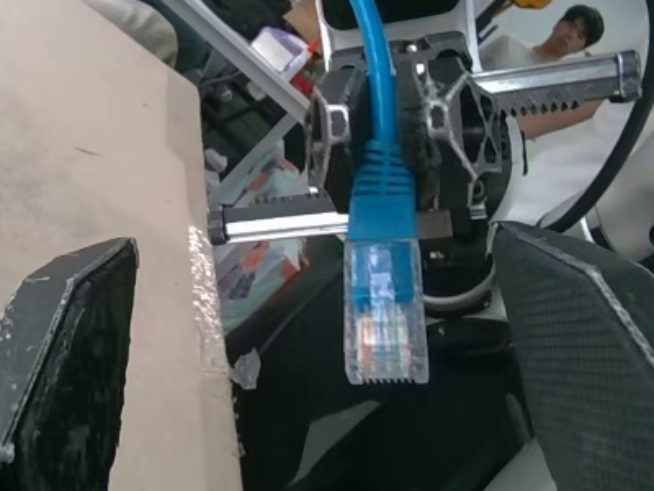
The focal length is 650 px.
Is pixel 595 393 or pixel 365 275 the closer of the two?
pixel 595 393

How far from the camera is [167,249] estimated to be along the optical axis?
0.423 m

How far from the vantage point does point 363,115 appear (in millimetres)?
124

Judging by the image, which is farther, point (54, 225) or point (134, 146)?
point (134, 146)

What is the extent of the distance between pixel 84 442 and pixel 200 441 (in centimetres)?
24.9

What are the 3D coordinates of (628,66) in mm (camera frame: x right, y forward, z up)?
(77, 172, 46)

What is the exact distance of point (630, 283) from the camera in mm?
79

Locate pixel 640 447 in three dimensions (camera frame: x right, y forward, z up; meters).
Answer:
(0.032, 0.071, -0.021)

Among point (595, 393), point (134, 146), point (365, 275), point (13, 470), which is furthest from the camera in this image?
point (134, 146)

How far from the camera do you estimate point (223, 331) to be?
39.9cm

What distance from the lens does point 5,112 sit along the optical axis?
38.9 cm

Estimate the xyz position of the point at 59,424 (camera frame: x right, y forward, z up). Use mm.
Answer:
(-28, 66, -19)

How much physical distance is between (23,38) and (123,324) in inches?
19.07

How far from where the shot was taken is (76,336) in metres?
0.071

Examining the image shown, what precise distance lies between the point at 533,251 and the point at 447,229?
0.052 m

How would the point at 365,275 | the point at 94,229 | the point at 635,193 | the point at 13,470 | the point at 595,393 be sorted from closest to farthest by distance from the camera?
the point at 13,470, the point at 595,393, the point at 365,275, the point at 635,193, the point at 94,229

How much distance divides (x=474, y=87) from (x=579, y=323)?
0.081 m

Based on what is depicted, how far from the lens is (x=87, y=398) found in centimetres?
7.4

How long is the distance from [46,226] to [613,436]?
325 mm

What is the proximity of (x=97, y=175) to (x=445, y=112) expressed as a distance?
0.342 metres

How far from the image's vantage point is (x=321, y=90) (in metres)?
0.129

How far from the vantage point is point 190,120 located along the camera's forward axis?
64.9 cm

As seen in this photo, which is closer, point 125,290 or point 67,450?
point 67,450
